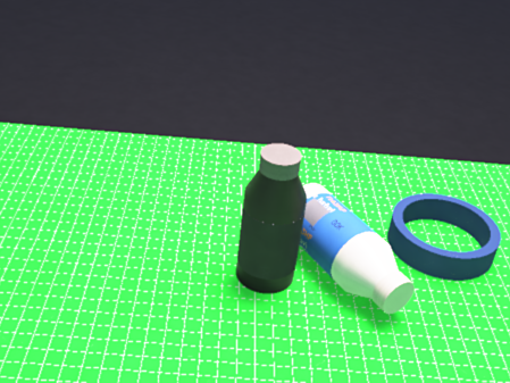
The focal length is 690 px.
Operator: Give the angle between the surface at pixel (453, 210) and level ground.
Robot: ~90 deg
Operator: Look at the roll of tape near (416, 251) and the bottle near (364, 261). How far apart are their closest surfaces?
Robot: ~1.3 inches
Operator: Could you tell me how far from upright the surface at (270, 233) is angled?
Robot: ~0 deg
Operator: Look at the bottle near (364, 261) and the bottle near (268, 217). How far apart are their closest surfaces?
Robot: ~0.4 inches
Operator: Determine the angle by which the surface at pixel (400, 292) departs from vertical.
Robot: ~1 deg
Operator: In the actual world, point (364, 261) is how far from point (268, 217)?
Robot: ~3.2 inches
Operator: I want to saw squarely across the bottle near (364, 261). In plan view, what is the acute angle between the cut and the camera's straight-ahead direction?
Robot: ~58 deg
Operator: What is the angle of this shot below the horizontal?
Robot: ~34 deg
